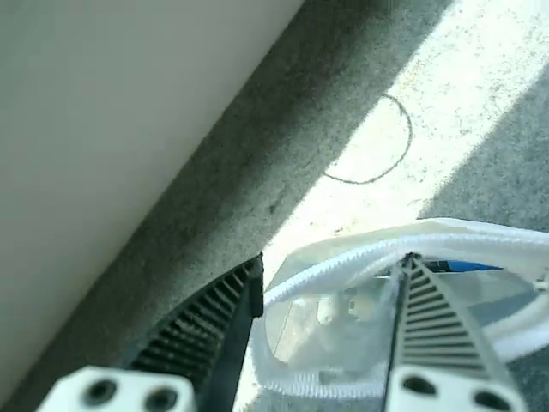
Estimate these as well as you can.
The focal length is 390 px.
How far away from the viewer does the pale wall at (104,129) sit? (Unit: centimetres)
36.9 cm

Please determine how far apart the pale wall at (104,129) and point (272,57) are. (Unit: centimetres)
20.7 cm

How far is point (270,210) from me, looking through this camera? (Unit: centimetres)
39.6 cm

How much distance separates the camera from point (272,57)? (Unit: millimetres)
455 mm

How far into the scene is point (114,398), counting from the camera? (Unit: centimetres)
7.3 cm

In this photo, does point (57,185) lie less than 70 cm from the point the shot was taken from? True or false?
true

